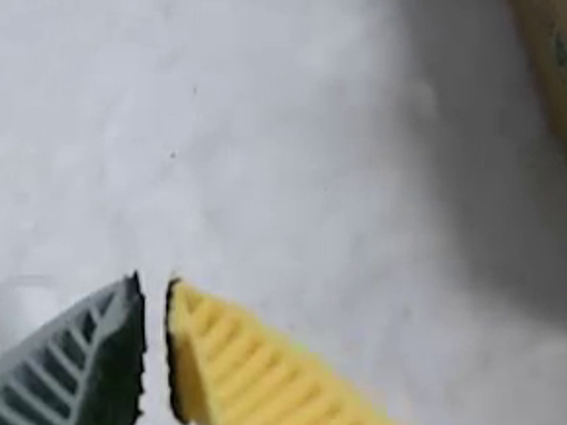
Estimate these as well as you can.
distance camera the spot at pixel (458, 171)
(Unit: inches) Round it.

Looks like 8in.

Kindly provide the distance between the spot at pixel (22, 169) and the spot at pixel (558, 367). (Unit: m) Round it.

0.13m

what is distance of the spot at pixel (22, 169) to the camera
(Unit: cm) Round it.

Looks like 22cm.

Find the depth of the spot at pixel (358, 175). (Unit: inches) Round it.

The spot at pixel (358, 175) sits about 8in away.

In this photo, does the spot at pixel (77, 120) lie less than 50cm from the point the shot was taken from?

yes

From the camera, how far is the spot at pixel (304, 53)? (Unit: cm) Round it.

About 24cm from the camera.

